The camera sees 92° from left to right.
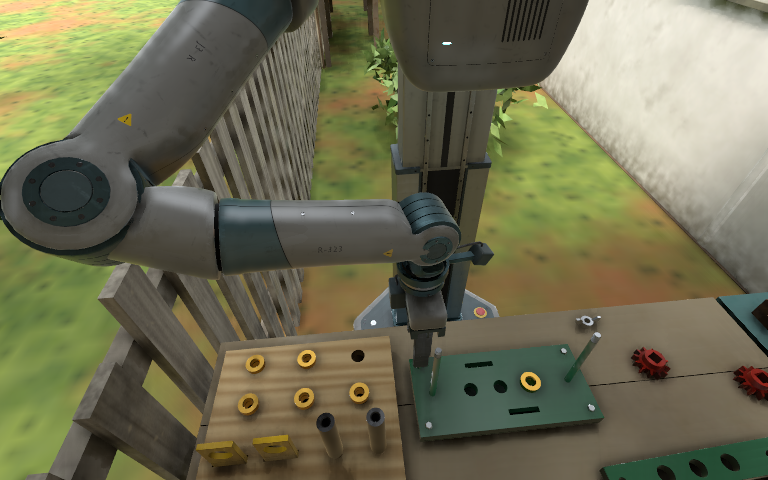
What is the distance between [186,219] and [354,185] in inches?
85.06

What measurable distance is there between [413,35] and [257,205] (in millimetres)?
348

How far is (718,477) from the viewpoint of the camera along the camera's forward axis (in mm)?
526

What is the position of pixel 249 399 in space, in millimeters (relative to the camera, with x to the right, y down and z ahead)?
(-220, 261, 610)

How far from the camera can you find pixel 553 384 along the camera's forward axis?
24.51 inches

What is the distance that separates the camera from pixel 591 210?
2.22m

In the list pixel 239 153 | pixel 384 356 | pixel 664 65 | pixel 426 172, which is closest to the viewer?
pixel 384 356

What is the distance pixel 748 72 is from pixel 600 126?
105.2 centimetres

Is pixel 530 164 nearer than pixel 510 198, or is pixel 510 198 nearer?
pixel 510 198

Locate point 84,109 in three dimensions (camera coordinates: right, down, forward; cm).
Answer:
(-276.6, -120.5, 344.2)

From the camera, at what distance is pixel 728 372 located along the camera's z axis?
653mm

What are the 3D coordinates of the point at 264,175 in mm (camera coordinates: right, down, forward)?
(-412, -222, 1285)

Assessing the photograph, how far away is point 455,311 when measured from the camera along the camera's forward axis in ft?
4.39

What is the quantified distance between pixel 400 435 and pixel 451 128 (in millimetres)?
629

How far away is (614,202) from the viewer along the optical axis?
2.27 m

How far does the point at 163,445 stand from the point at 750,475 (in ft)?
2.80

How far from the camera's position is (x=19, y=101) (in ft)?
11.86

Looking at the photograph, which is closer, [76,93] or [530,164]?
[530,164]

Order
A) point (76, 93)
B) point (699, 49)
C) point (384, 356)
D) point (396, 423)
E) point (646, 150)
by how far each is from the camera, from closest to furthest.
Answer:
point (396, 423) → point (384, 356) → point (699, 49) → point (646, 150) → point (76, 93)

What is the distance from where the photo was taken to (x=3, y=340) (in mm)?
1675

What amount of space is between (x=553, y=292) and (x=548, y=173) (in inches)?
41.09

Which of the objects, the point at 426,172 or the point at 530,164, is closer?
the point at 426,172

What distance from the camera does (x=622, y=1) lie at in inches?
94.56
